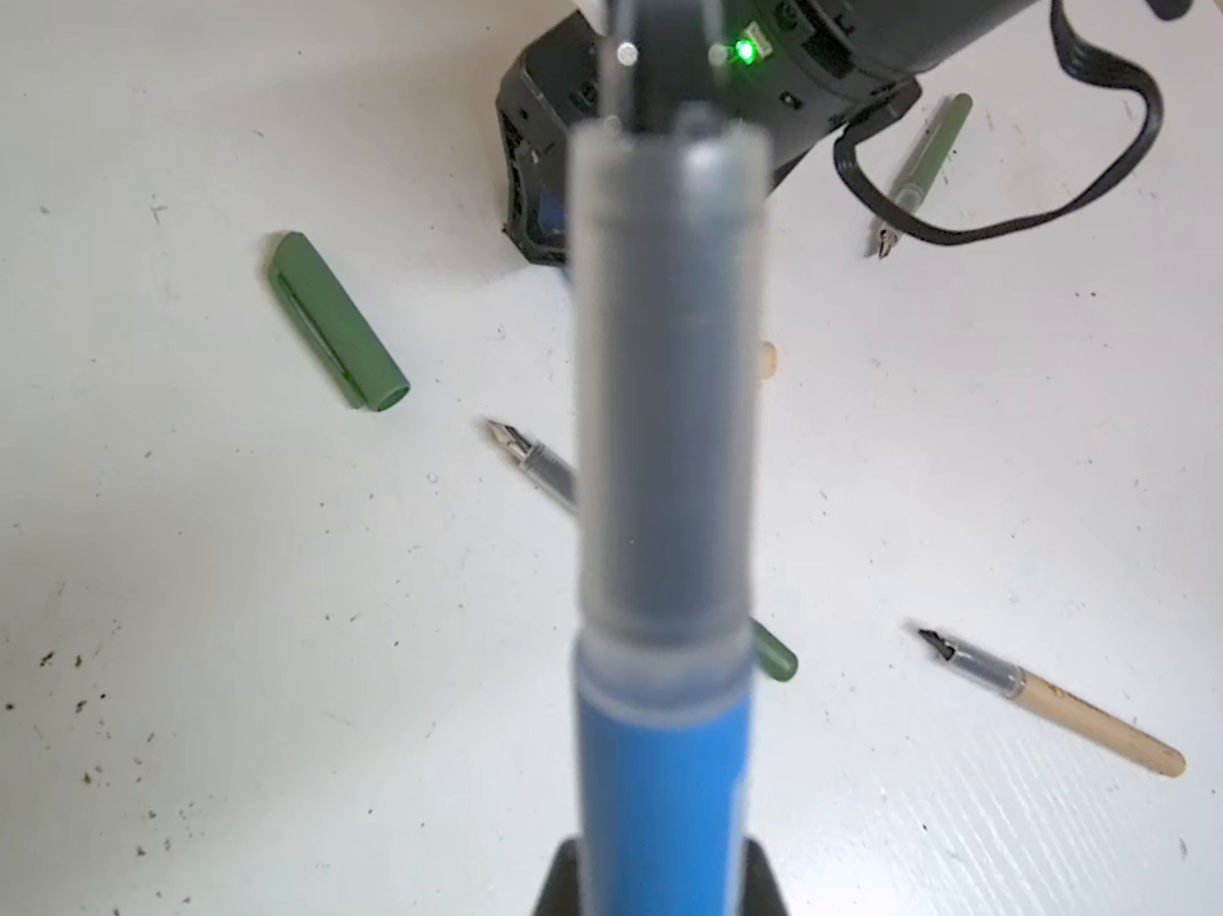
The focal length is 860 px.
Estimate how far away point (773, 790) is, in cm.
26.9
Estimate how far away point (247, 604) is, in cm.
23.1
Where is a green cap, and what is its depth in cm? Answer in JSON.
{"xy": [309, 289], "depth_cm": 26.0}
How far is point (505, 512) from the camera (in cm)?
26.8
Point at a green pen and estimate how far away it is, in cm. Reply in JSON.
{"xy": [530, 454], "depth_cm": 27.4}
